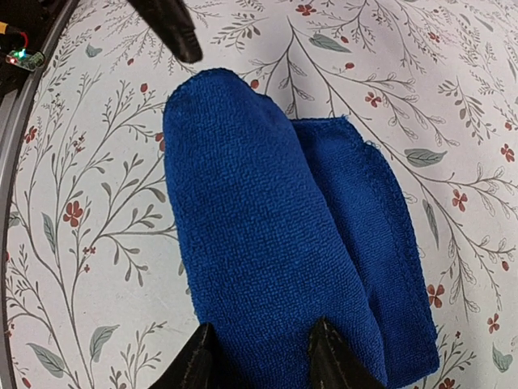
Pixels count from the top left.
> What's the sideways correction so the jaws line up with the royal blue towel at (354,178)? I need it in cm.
right by 4.6 centimeters
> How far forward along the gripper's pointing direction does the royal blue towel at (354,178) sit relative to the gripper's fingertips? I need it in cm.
6.0 centimeters
